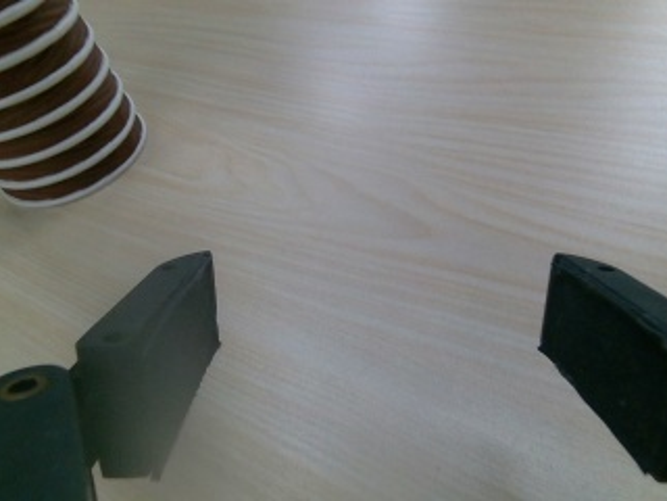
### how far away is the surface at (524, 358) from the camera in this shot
0.154 m

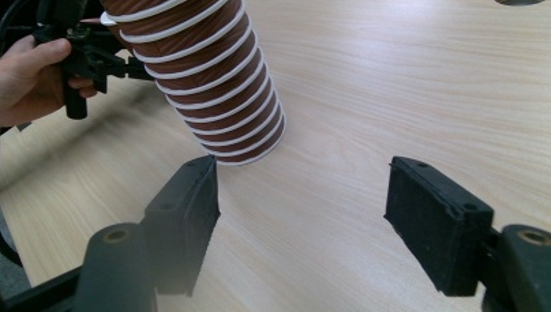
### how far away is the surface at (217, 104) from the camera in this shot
0.223 m

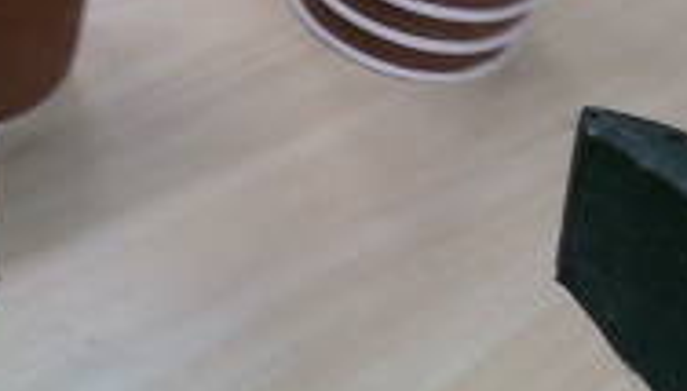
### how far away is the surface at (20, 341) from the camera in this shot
0.181 m

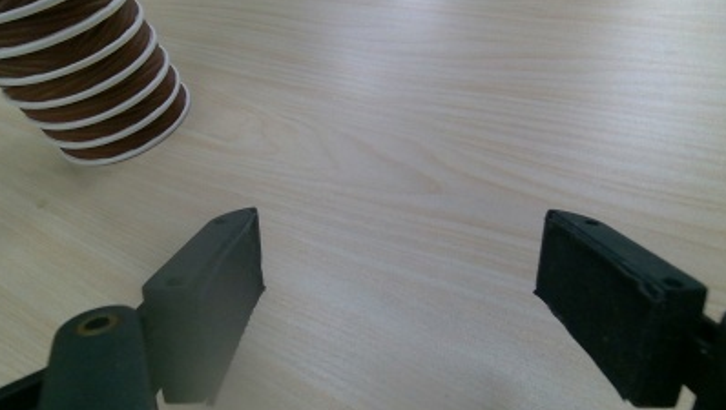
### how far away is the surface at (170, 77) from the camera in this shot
0.245 m

